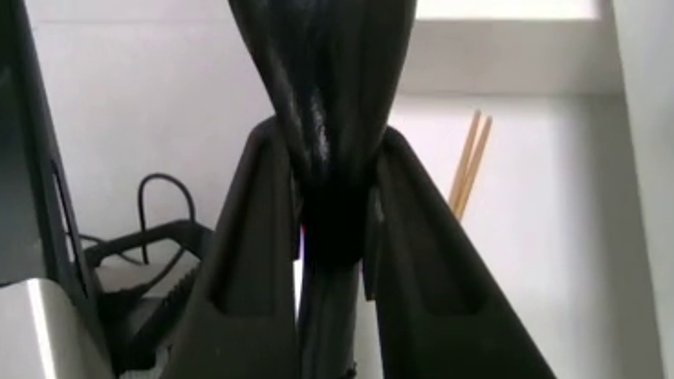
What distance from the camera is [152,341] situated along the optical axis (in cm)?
69.5

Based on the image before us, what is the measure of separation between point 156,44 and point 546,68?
2.419ft

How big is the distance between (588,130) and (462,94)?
0.346 ft

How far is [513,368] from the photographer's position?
7.3 cm

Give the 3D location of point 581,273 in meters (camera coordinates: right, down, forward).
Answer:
(0.189, 0.065, 0.488)

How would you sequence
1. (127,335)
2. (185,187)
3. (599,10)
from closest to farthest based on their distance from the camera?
(599,10)
(127,335)
(185,187)

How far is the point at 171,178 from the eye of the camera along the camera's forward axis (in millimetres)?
949

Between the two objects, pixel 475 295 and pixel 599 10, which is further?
pixel 599 10

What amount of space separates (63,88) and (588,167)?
0.908m

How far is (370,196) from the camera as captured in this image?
10.3 cm

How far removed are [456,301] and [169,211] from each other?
2.999 feet

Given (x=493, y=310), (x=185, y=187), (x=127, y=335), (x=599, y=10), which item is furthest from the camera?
(x=185, y=187)

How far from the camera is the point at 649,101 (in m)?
0.355

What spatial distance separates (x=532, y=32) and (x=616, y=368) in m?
0.262

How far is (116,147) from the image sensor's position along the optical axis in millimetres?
1001

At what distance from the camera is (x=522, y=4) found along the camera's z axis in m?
0.437

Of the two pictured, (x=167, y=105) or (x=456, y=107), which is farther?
(x=167, y=105)

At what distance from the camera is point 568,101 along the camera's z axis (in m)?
0.510

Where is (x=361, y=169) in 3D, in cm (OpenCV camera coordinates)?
(0.4, -0.3, 10.1)

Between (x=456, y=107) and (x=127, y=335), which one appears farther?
(x=127, y=335)

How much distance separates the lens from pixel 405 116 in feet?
1.713

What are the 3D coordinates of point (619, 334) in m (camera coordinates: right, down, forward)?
(0.213, 0.109, 0.478)

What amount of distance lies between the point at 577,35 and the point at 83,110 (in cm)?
85.6
